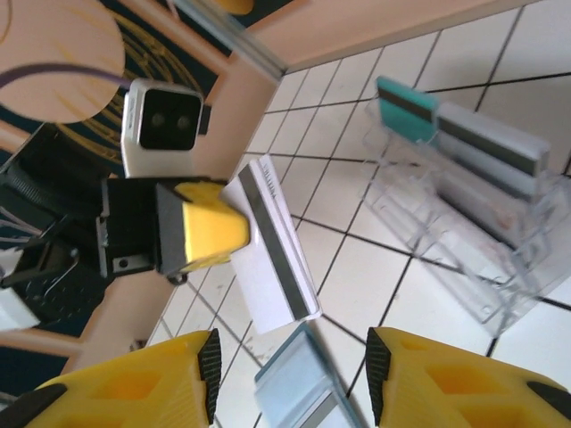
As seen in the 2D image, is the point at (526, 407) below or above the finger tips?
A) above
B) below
B)
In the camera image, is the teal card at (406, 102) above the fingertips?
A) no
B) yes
B)
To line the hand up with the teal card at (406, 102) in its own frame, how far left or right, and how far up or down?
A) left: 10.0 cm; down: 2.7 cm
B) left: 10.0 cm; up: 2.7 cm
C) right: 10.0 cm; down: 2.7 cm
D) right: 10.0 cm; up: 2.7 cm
D)
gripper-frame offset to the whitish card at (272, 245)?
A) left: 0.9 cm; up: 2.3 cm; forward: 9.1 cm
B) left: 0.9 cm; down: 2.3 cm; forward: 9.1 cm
B)
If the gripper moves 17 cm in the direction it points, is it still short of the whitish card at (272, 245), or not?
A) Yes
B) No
B)
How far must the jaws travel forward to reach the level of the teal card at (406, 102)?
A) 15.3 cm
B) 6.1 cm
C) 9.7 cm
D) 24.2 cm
D)
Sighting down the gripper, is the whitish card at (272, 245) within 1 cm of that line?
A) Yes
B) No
B)
